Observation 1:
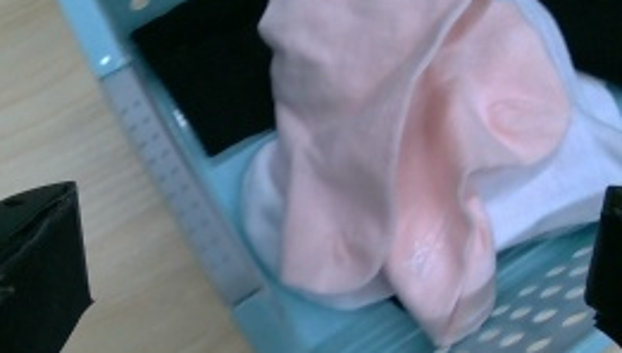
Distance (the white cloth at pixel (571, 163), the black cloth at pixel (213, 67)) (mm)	162
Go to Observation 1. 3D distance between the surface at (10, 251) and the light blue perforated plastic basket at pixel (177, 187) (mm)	81
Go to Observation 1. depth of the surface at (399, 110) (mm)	185
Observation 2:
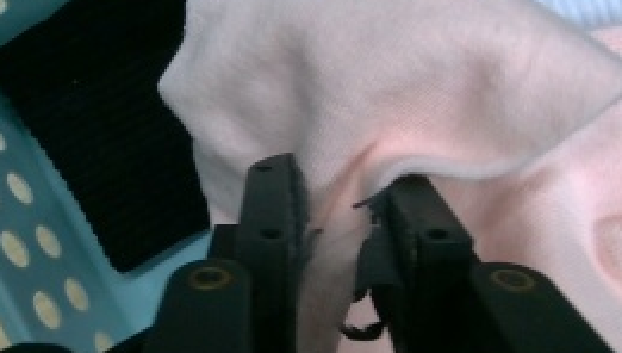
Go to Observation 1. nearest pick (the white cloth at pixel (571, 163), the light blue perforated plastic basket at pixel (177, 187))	light blue perforated plastic basket
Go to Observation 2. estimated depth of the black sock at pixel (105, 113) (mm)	139
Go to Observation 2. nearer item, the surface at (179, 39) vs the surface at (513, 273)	surface at (513, 273)
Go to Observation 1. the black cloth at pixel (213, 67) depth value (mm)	237
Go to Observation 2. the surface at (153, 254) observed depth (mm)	139
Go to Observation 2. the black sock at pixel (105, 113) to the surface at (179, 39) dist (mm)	29
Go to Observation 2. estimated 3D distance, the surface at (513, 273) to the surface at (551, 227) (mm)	54
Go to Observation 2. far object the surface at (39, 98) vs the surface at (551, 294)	surface at (39, 98)
